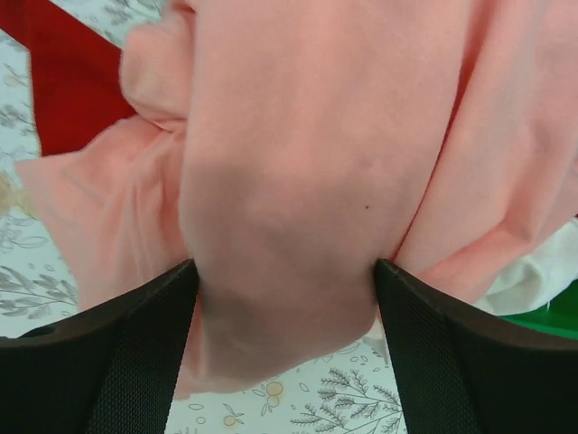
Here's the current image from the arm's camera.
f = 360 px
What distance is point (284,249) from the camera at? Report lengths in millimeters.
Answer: 132 millimeters
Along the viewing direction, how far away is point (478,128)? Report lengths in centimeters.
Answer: 12.8 centimeters
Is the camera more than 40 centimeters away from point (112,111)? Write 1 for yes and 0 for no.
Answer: 0
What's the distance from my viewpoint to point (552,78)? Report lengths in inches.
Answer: 5.3 inches
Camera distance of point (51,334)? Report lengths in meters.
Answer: 0.072 meters
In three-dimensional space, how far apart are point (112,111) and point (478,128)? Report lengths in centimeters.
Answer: 16.8 centimeters
